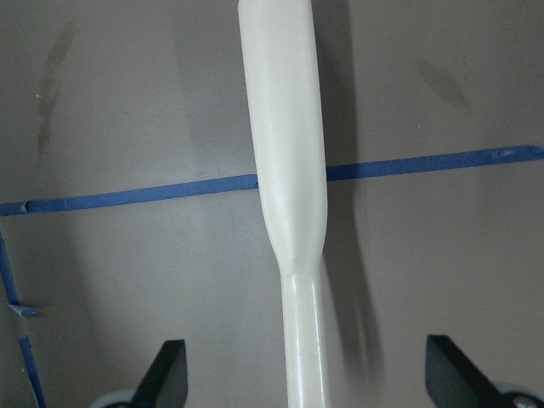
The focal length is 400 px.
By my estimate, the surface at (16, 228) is 31.1 centimetres from the camera.
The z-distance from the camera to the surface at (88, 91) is 28.0 centimetres.
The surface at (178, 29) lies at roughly 26.2 centimetres from the camera.
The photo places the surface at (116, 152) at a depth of 28.6 centimetres.
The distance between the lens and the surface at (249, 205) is 27.9 centimetres.
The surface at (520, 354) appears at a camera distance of 26.9 centimetres.
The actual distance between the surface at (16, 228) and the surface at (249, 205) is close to 19.0 centimetres.
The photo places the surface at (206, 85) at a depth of 26.7 centimetres.
